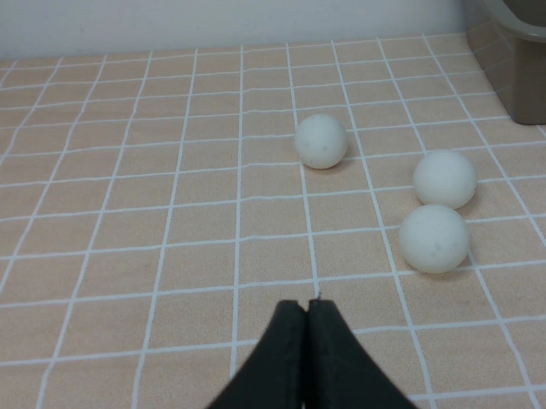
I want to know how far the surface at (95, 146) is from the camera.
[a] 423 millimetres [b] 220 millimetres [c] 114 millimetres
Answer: a
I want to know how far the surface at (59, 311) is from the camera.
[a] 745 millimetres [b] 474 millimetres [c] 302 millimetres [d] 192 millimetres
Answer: c
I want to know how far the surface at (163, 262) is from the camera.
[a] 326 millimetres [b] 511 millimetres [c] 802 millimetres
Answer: a
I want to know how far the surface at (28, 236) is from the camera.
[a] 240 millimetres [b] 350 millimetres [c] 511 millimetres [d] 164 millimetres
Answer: b
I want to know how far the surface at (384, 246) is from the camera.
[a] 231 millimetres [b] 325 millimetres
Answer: b
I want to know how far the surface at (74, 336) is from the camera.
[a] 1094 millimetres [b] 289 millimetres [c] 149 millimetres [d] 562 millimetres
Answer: b
